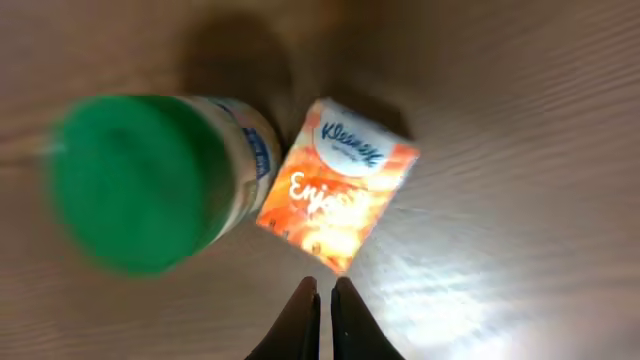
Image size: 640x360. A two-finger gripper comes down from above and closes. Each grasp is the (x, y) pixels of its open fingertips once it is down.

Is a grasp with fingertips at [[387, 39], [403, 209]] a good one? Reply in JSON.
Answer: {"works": false, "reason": "slips"}

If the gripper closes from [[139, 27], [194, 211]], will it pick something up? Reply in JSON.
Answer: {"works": false, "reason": "finger_hits_object"}

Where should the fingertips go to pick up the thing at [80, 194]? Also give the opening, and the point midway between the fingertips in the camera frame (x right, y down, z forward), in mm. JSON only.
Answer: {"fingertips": [[201, 71], [234, 256]], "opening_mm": 77, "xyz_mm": [-42, -5, 132]}

